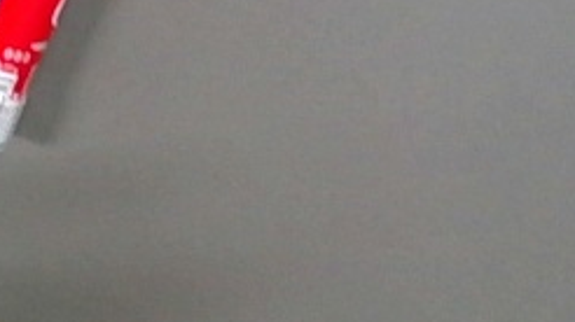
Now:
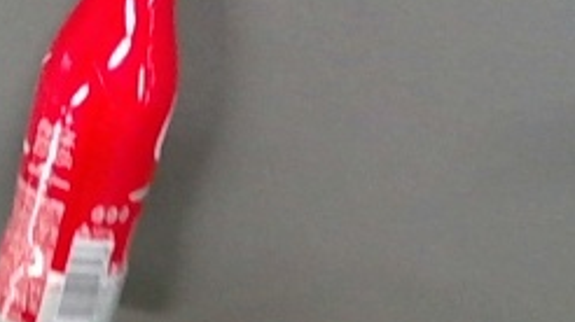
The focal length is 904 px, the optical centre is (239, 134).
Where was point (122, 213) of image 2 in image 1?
[25, 56]
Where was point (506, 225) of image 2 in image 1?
[292, 108]
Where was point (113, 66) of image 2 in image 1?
out of view
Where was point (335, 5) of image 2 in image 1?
out of view
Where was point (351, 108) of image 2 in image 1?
[194, 12]
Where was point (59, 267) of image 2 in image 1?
out of view
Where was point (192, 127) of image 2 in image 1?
[83, 11]
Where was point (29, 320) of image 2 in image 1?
out of view
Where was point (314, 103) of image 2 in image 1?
[169, 6]
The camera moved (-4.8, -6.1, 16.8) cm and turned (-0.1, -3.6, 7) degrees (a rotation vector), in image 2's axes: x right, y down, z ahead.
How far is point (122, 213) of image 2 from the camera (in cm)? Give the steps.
Match in image 1: (25, 56)
Lens distortion: small
Corrected for the turn = (25, 56) rotated by (0.1, 3.6, -7) degrees = (76, 78)
Parallax in y = 78 - 213 = -135 px
Pixels from centre = 78 - 134 = -56 px
Depth = (focal length · move down - pixels from centre · move ahead) / parallax = (904 · (-6.1) - (-56) · 16.8) / (-135) = (-5514.4 - (-940.8)) / (-135) = -4573.6 / (-135) = 33.9 cm
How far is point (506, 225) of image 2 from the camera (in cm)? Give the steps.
Match in image 1: (292, 108)
Lens distortion: small
Corrected for the turn = (292, 108) rotated by (0.1, 3.6, -7) degrees = (345, 96)
Parallax in x = 345 - 506 = -161 px
Pixels from centre = 345 - 239 = 106 px
Depth = (focal length · move right - pixels from centre · move ahead) / parallax = (904 · (-4.8) - 106 · 16.8) / (-161) = (-4339.2 - 1780.8) / (-161) = -6120 / (-161) = 38.0 cm
